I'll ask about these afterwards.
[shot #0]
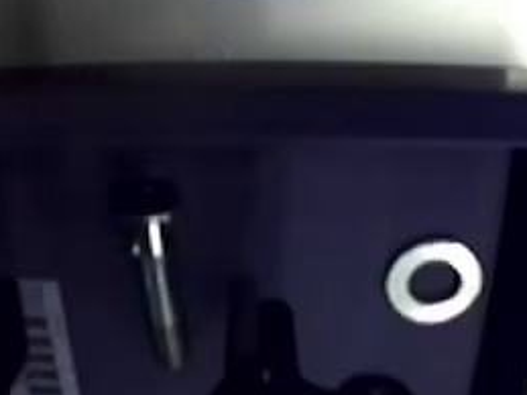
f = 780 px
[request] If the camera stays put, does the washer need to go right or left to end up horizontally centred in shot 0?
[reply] left
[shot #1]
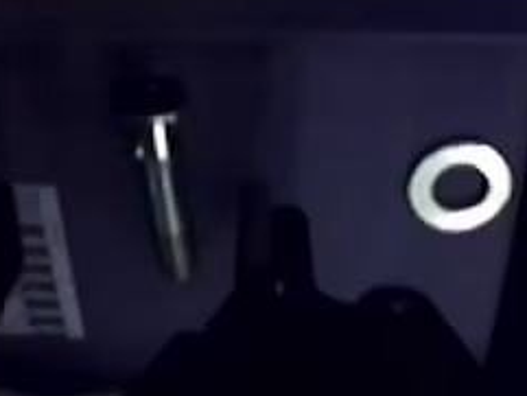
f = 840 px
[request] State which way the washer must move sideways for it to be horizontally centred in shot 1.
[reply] left
